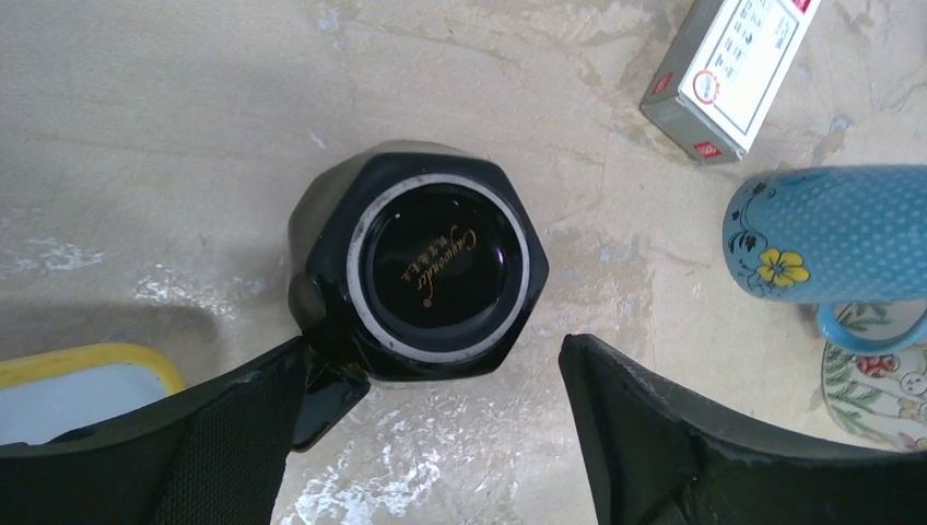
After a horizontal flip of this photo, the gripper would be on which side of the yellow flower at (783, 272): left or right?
right
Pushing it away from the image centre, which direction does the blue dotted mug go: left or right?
right
